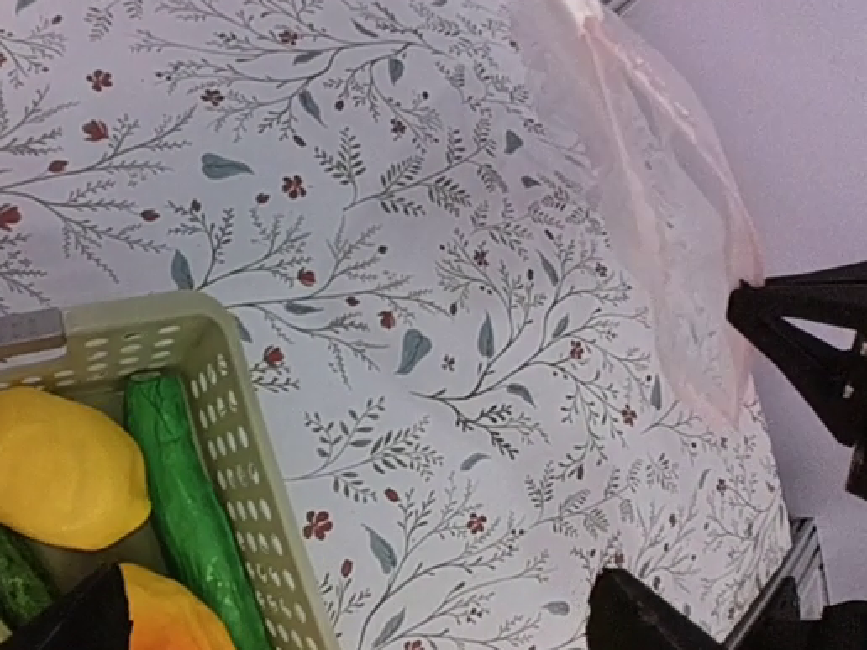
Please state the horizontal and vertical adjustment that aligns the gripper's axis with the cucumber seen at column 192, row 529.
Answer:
It's 73 mm left and 96 mm down.
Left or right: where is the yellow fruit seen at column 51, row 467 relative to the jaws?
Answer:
From what I can see, left.
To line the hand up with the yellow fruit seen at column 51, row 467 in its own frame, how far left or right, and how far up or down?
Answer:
Shift 115 mm left and 44 mm down.
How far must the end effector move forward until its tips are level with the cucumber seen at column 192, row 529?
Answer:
106 mm along the approach axis.
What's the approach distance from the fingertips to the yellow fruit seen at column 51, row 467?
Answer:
Approximately 82 mm.
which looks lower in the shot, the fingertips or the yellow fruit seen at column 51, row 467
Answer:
In the shot, the fingertips appear lower than the yellow fruit seen at column 51, row 467.
